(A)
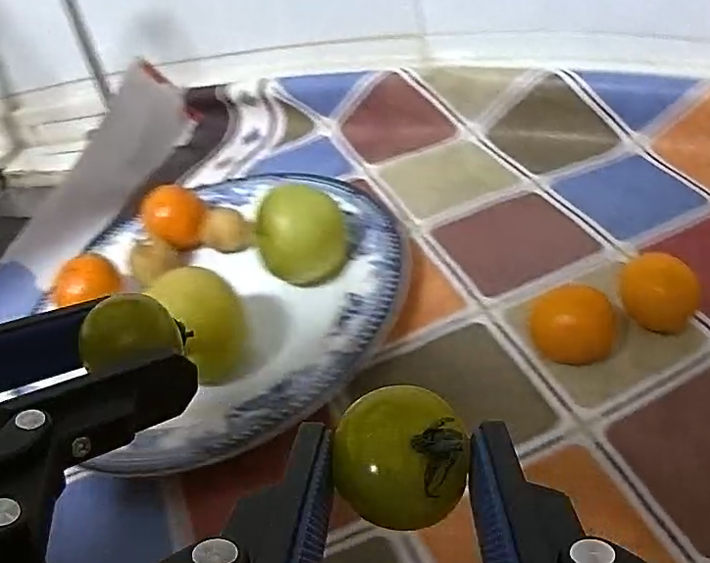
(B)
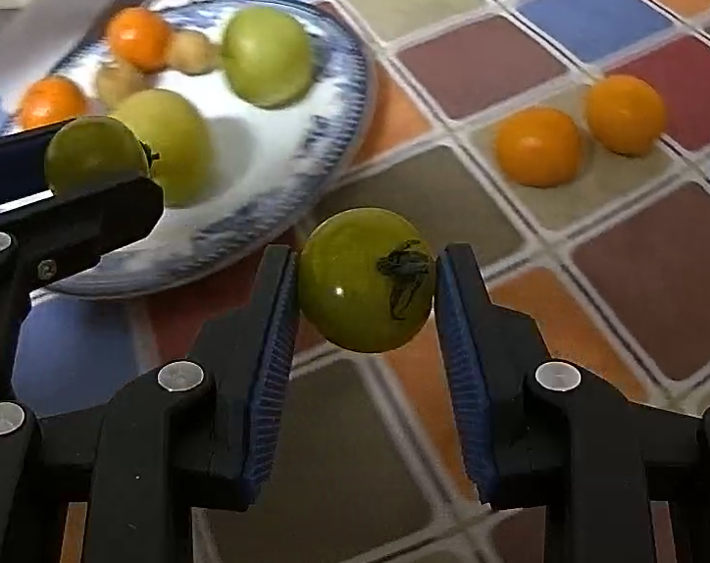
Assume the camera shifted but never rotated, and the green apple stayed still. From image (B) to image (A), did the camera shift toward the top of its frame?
yes
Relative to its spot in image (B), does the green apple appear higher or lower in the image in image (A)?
lower
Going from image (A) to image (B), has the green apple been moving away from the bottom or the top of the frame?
the bottom
